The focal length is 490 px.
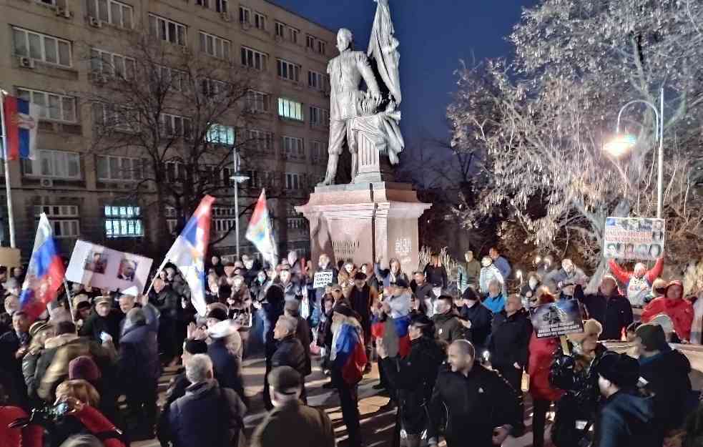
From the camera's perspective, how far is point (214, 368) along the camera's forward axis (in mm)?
4559

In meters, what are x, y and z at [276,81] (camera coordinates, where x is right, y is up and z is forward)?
(-6.35, 11.97, 41.03)

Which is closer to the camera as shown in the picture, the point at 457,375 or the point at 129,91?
the point at 457,375

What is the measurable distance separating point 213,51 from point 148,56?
1503 centimetres

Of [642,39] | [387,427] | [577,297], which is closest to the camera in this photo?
[387,427]

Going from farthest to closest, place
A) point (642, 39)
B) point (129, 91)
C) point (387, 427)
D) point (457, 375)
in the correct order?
point (129, 91), point (642, 39), point (387, 427), point (457, 375)

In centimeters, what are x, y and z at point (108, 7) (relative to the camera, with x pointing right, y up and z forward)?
(-1436, 1275, 2866)

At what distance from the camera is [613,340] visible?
6.16m

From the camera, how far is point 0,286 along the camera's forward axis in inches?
430

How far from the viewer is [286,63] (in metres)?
42.4

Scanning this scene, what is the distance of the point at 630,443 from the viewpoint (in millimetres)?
3043

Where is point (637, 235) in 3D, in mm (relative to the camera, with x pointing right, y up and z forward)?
(5398, -229, 9156)

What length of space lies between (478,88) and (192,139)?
15.3 meters

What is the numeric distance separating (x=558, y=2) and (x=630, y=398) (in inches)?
565

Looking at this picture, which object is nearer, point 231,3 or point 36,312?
point 36,312

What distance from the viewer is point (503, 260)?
10539mm

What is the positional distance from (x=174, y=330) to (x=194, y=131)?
17.4 m

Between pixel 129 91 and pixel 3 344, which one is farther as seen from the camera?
pixel 129 91

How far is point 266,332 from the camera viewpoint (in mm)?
7258

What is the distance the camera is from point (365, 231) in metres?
10.7

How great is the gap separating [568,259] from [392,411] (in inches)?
202

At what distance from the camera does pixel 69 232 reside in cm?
2733

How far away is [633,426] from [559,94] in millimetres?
12926
